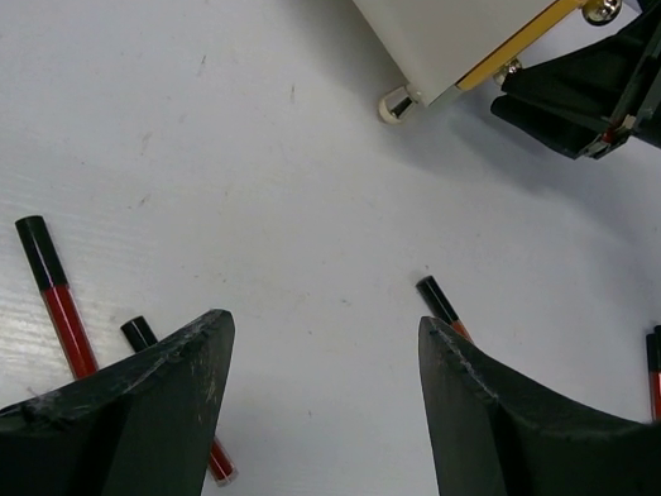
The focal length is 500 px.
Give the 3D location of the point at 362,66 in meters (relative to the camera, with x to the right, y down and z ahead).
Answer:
(0.025, -0.141, 0.391)

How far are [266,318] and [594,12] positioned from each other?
28.0 cm

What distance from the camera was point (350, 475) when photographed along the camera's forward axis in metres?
0.308

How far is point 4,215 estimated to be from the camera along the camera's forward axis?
25.5 centimetres

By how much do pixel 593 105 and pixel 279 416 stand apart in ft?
0.982

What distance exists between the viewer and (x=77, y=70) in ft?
0.952

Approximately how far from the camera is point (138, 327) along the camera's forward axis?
264mm

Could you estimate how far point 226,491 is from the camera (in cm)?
27.2

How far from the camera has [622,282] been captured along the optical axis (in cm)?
48.7

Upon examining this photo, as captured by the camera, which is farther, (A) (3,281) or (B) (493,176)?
(B) (493,176)

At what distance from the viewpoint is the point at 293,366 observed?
1.008 ft

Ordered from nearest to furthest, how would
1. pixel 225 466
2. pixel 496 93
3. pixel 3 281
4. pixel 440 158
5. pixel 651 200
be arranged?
pixel 3 281 → pixel 225 466 → pixel 440 158 → pixel 496 93 → pixel 651 200

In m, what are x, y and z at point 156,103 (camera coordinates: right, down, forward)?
(-0.106, -0.088, 0.307)

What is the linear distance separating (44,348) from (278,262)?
5.41 inches

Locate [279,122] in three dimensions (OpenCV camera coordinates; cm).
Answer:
(-3.4, -8.6, 34.5)

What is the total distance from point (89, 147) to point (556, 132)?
337mm

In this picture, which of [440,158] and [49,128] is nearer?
[49,128]

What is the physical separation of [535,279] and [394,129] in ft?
0.588

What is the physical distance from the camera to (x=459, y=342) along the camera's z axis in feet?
0.385

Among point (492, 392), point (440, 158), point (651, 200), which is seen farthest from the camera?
point (651, 200)

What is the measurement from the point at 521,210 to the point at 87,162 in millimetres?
345

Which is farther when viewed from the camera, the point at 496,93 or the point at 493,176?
the point at 496,93

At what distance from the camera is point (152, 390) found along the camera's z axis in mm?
90
